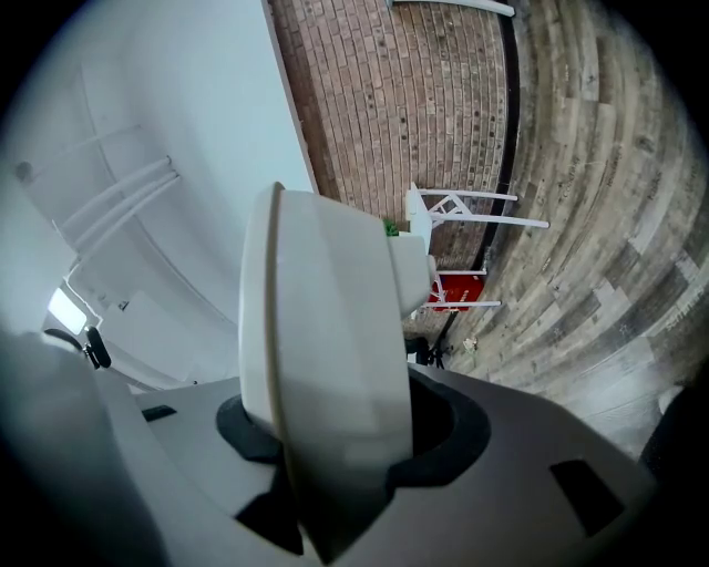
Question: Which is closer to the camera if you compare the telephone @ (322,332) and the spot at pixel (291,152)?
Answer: telephone @ (322,332)

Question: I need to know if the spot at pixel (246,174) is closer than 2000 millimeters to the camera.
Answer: yes

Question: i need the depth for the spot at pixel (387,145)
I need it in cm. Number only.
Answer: 89.0

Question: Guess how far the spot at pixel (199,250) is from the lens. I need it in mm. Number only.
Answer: 1632

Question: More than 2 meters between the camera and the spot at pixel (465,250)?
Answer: no

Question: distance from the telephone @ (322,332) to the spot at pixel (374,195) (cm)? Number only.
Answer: 130.4

